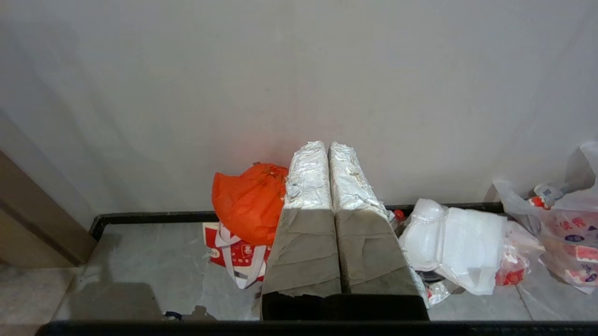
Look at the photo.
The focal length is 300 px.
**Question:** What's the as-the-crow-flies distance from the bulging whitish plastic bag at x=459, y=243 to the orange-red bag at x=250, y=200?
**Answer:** Around 51.2 centimetres.

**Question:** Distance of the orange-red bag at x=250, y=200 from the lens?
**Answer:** About 64.5 centimetres from the camera.

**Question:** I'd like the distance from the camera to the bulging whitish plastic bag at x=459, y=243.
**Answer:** Around 72.7 centimetres.

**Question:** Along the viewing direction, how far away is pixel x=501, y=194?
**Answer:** Close to 82.2 centimetres.

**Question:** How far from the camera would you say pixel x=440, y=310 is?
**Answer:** Maybe 75.4 centimetres.

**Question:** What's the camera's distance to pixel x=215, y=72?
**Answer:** I'd estimate 59.4 centimetres.

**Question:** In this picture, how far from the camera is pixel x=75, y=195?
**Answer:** Pixel x=75, y=195 sits about 85.6 centimetres away.

